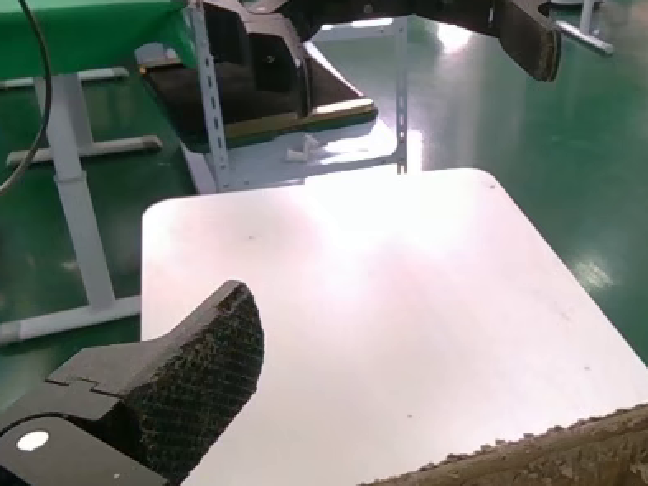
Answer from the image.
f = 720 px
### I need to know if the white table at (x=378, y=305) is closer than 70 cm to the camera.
no

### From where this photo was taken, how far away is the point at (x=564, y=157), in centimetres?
270.6

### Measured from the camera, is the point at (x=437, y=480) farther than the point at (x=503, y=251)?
no

